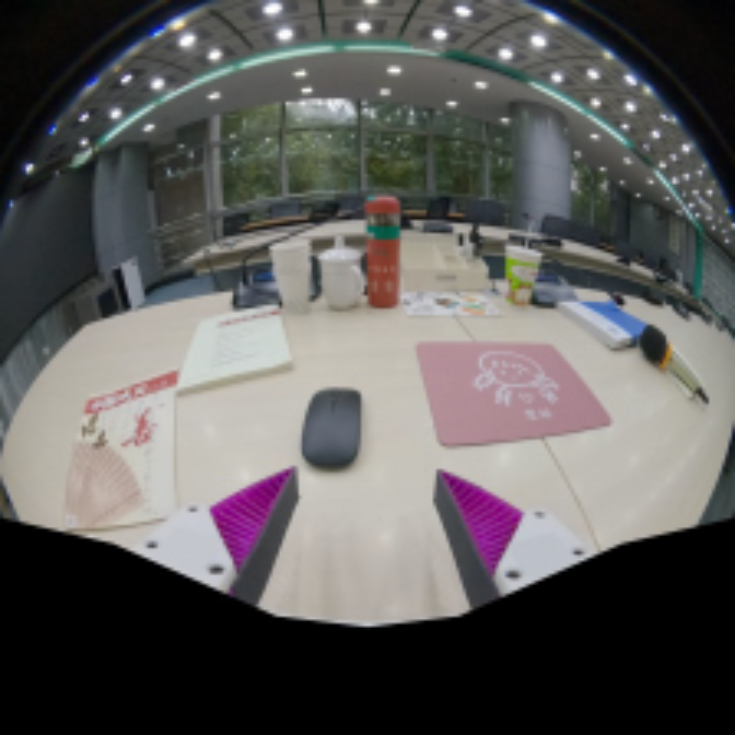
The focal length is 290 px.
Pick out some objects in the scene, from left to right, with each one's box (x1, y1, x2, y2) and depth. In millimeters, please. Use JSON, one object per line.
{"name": "white notebook", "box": [177, 305, 292, 394], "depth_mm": 440}
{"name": "white paper cup", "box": [272, 262, 312, 315], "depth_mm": 525}
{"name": "black computer mouse", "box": [302, 387, 361, 469], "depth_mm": 283}
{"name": "white ceramic mug", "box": [318, 236, 364, 308], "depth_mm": 529}
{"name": "red bottle", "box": [364, 197, 400, 308], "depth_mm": 473}
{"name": "colorful sticker sheet", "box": [400, 292, 502, 315], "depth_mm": 593}
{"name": "pink mouse pad", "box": [417, 341, 610, 446], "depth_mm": 344}
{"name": "white paper cup", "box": [505, 243, 541, 305], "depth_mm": 521}

